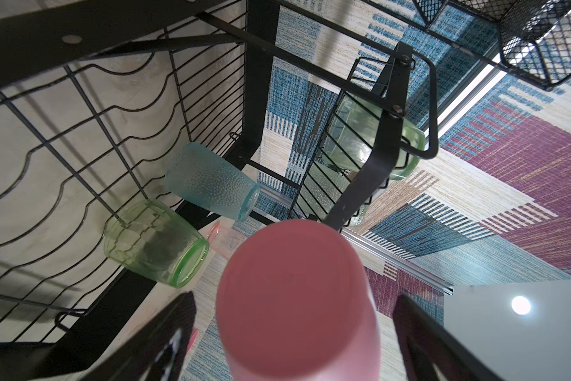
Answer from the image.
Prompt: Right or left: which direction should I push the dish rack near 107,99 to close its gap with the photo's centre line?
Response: Right

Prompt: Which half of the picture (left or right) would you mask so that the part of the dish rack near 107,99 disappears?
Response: Left

